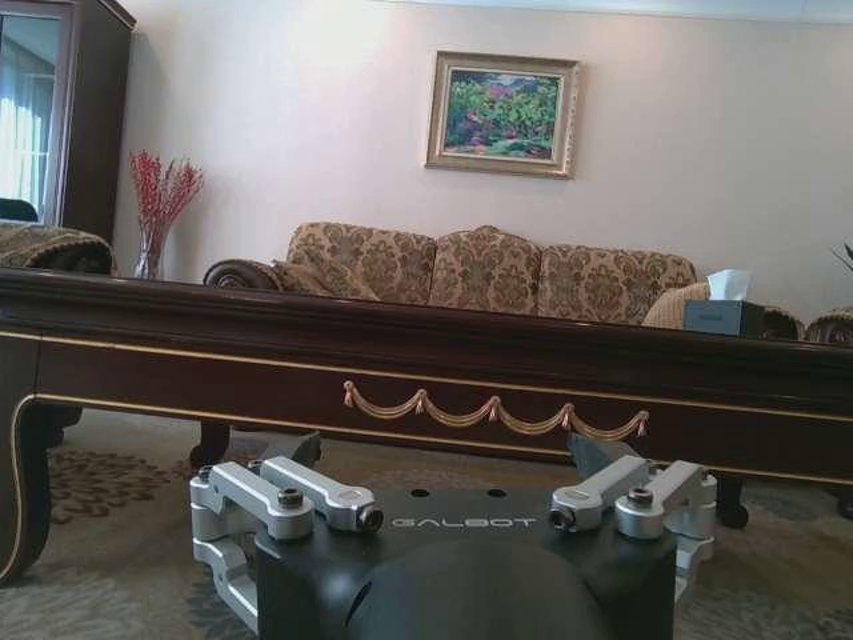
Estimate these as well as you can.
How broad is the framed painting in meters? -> 0.78 m
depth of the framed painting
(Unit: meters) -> 2.84 m
